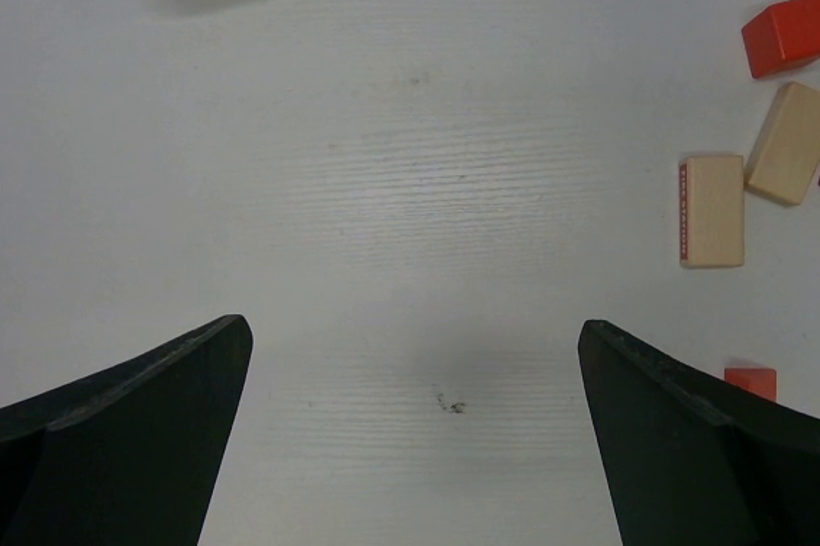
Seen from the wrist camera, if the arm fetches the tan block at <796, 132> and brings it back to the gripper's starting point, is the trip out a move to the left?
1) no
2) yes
1
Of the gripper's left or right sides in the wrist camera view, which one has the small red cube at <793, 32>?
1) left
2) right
2
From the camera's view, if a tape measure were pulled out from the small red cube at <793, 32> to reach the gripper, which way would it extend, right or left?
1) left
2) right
1
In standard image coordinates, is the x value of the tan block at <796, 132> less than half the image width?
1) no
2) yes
1
